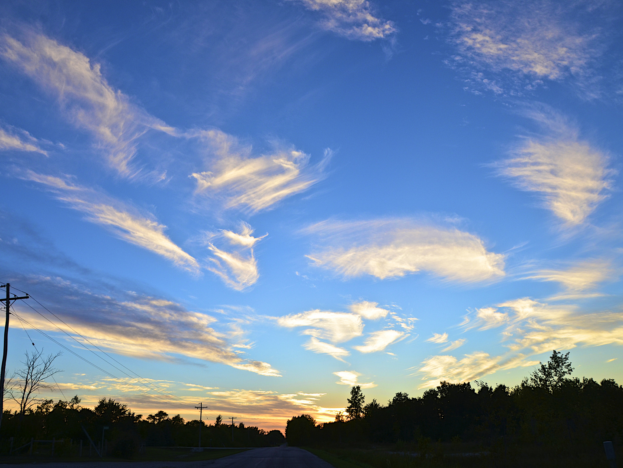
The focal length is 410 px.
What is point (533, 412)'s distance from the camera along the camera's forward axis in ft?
200

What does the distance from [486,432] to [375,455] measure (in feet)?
66.1

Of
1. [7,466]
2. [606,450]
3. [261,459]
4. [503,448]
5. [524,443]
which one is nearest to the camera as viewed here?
[606,450]

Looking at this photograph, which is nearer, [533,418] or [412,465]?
[412,465]

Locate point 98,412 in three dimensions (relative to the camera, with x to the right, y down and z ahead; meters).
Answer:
(-38.54, 32.02, 73.40)

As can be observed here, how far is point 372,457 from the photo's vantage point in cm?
4740

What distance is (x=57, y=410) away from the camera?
6754cm

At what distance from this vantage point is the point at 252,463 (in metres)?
40.8

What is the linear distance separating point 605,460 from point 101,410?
75.3 meters

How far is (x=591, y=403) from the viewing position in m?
59.4

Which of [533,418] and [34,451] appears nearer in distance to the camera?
[34,451]

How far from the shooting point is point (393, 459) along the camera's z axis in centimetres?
3686

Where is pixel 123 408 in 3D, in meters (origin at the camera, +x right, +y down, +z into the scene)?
(-36.03, 33.11, 77.73)

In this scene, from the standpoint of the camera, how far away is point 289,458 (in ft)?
180

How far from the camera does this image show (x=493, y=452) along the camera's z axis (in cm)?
3543

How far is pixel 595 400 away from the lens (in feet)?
190

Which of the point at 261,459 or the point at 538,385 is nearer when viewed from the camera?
the point at 261,459

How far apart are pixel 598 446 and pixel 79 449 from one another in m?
71.0

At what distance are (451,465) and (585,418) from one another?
31715 mm

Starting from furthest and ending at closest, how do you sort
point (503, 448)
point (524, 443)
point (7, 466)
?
point (524, 443) > point (503, 448) > point (7, 466)

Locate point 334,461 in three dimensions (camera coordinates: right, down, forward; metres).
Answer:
(2.50, 25.01, 45.68)

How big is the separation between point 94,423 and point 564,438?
73201 mm

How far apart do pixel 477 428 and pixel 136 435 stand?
225 feet
